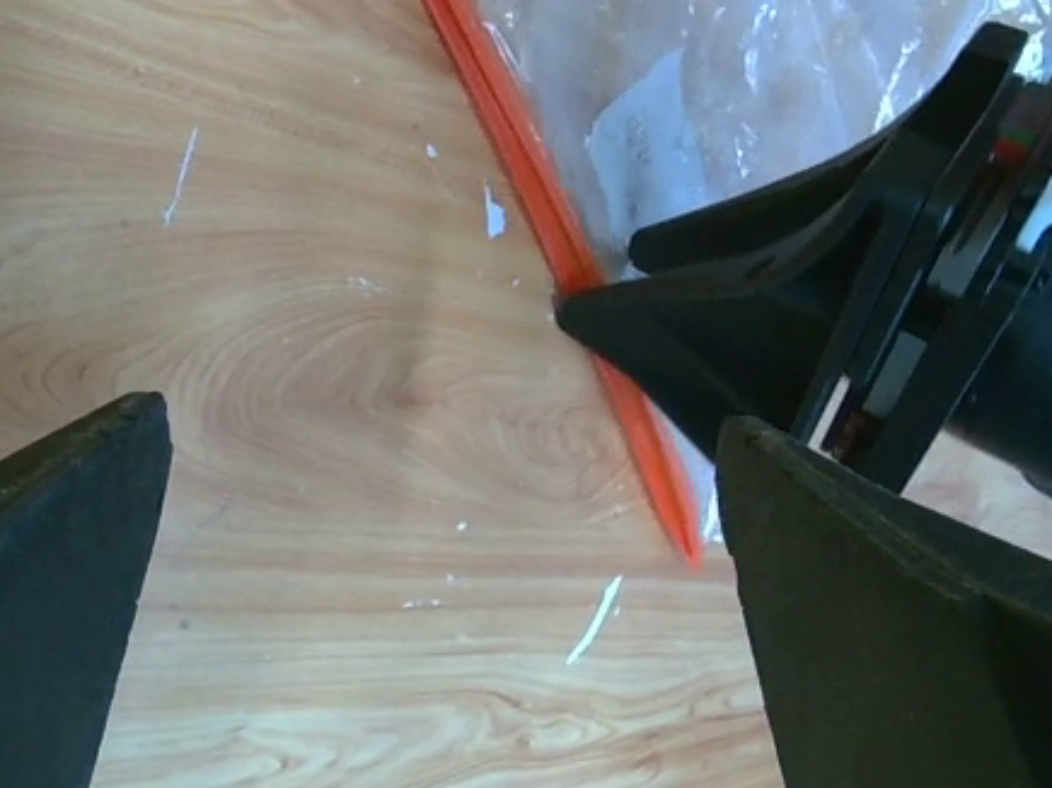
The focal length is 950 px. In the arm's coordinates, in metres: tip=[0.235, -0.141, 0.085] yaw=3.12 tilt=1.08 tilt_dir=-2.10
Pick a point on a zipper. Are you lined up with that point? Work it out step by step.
Zipper: pixel (489, 88)
Going straight down, the gripper lands at: (204, 395)
Gap right in the image ≈ 0.079 m
Gap up in the image ≈ 0.081 m
Image right, in the arm's axes = (cos(yaw), sin(yaw)) = (cos(3.12), sin(3.12)) = (-1.000, 0.022)
Image up, in the arm's axes = (-sin(yaw), cos(yaw)) = (-0.022, -1.000)
Move = gap right × image right + gap up × image up = 0.079 × (-1.000, 0.022) + 0.081 × (-0.022, -1.000) = (-0.081, -0.079) m
Target = tip + move = (0.235, -0.141) + (-0.081, -0.079) = (0.154, -0.220) m
Distance to move = √((-0.081)² + (-0.079)²) = 0.113 m
Lined up (within 0.02 m)? 0.113 ≥ 0.02, so no
